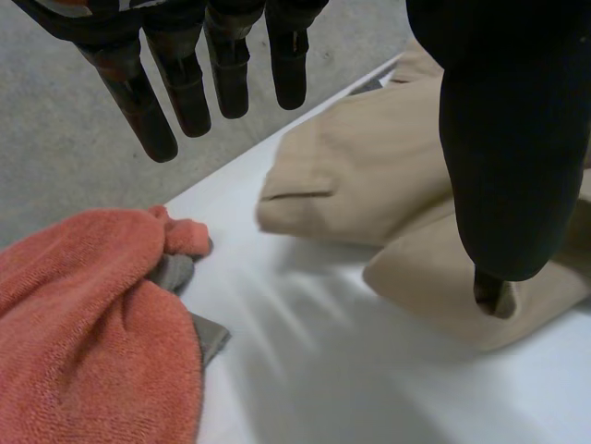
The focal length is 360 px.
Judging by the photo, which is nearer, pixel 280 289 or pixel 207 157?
pixel 280 289

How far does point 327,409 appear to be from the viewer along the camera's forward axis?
18.2 cm

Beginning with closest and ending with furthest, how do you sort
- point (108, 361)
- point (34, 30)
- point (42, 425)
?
1. point (42, 425)
2. point (108, 361)
3. point (34, 30)

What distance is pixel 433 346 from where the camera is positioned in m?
0.183

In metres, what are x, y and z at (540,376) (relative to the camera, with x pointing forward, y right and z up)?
(0.152, 0.103, -0.064)

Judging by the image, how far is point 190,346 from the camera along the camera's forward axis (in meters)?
0.235

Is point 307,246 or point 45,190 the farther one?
point 45,190

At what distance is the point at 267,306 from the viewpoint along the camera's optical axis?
265mm

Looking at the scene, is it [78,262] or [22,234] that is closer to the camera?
[78,262]

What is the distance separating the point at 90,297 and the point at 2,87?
1.613 ft

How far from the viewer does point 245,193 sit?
1.618 feet

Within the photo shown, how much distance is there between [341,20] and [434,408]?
74.8cm

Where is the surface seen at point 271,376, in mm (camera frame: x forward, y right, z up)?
(212, -14, -88)

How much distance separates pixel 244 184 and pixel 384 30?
0.503 meters

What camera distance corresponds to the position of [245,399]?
20.5 cm

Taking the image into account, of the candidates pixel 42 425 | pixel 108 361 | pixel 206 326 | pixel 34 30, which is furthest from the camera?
pixel 34 30

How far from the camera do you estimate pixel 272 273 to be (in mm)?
297

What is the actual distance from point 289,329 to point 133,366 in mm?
99

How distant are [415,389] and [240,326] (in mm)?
131

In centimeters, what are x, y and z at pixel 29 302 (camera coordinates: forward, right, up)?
(27.0, -20.1, -5.8)

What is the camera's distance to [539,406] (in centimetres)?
14.3

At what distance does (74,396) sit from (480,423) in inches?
7.77

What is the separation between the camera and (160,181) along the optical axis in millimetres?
662
